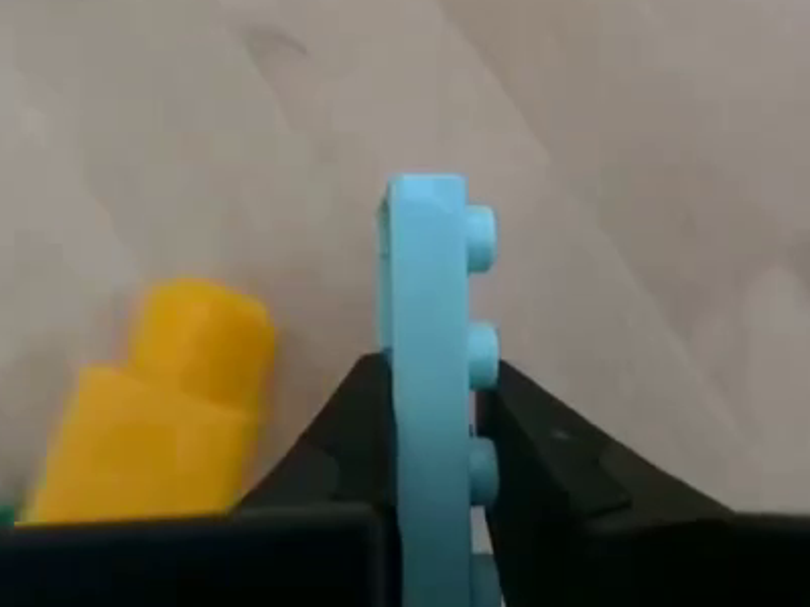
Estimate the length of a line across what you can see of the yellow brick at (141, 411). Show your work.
Actual size ≈ 3.3 cm
Endpoints: (76, 386), (255, 457)
Size in the image = √((255 − 76)² + (457 − 386)²) = 193 px
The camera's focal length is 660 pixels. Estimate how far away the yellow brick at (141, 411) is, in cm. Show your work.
Depth = focal length × actual size ÷ size in the image = 660 × 3.3 ÷ 193 = 11.3 cm
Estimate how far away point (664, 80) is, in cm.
15.9
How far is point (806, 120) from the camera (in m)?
0.16
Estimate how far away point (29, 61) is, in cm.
14.8
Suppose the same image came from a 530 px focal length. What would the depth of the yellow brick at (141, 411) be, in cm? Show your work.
Depth = focal length × actual size ÷ size in the image = 530 × 3.3 ÷ 193 = 9.1 cm
